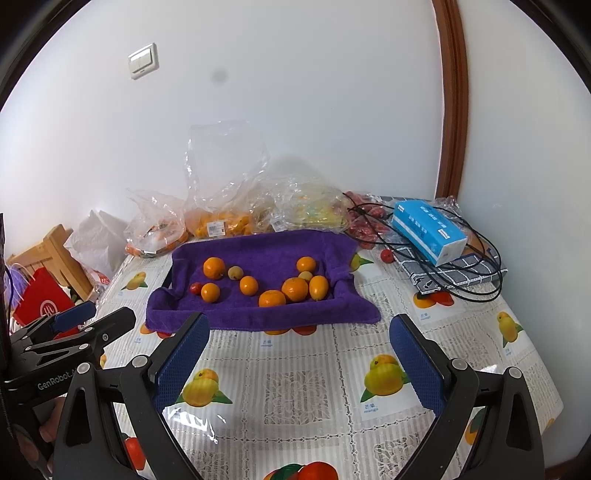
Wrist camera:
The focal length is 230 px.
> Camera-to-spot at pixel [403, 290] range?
0.353 m.
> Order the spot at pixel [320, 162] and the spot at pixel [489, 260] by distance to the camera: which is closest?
The spot at pixel [489, 260].
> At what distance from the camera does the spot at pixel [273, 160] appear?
0.547 m.
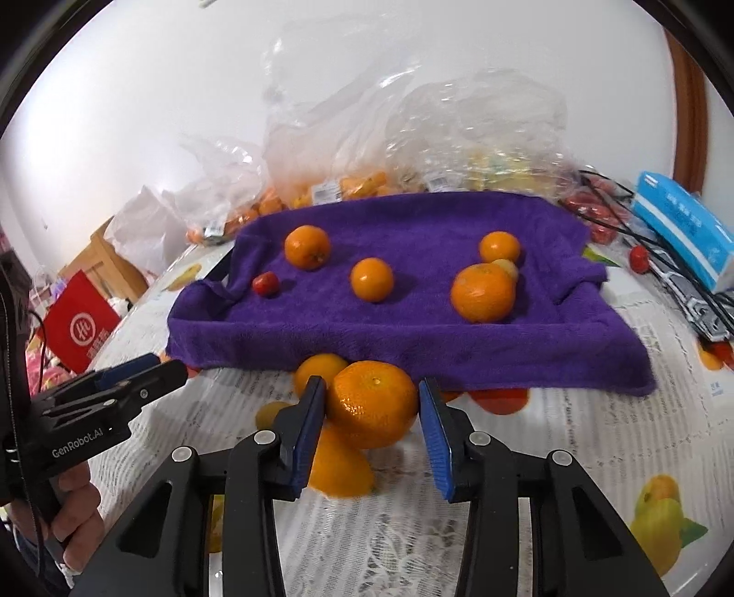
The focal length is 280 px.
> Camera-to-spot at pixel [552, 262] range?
0.176 m.
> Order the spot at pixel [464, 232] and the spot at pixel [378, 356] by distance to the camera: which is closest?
The spot at pixel [378, 356].
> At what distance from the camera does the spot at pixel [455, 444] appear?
0.074 m.
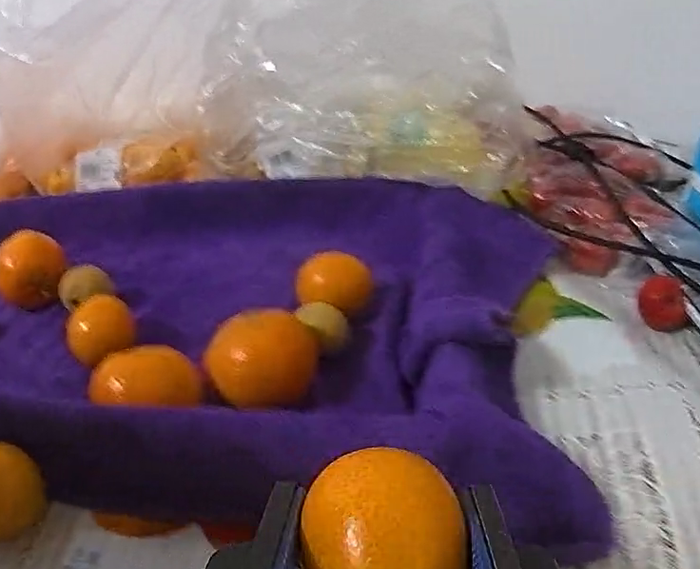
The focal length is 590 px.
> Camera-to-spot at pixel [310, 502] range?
0.103 m.
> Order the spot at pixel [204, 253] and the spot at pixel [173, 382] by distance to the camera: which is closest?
The spot at pixel [173, 382].
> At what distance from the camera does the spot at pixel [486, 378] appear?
0.191 m.
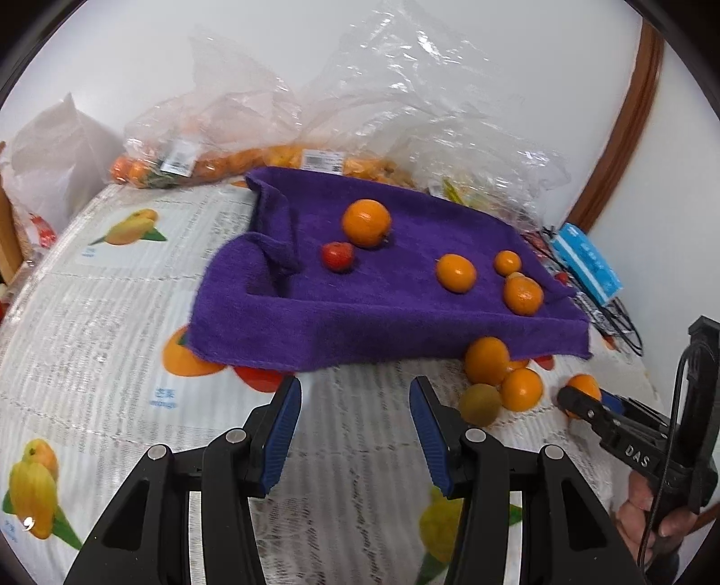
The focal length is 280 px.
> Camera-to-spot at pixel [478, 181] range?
0.319 m.
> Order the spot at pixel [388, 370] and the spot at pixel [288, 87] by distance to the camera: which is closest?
The spot at pixel [388, 370].
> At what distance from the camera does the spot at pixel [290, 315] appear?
0.132 m.
